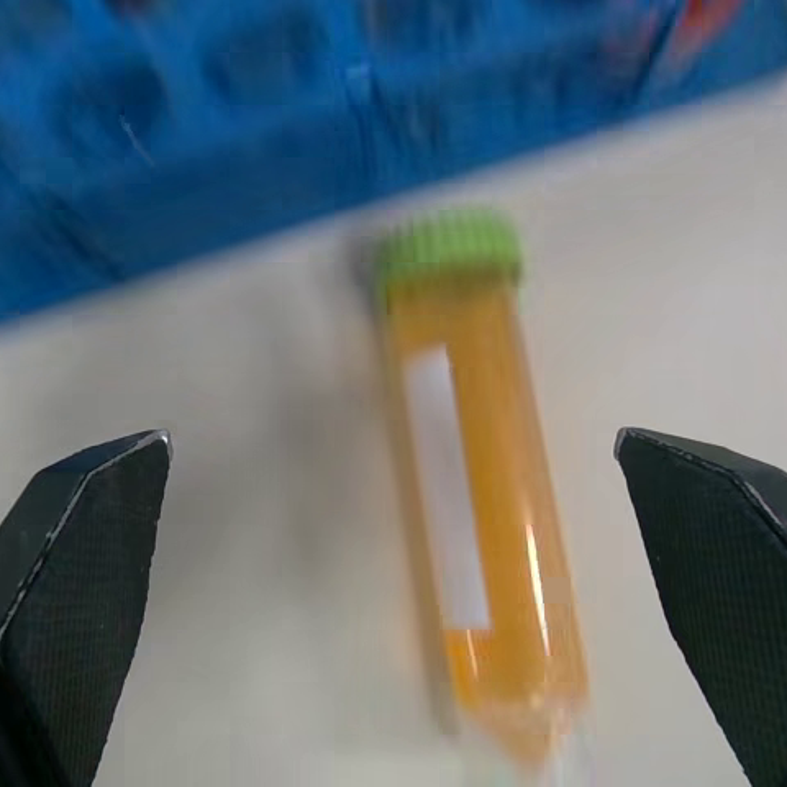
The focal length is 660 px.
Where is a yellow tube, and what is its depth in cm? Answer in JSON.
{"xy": [471, 454], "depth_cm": 14.6}
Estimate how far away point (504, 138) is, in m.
0.17
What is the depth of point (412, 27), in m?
0.14
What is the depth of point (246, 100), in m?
0.14
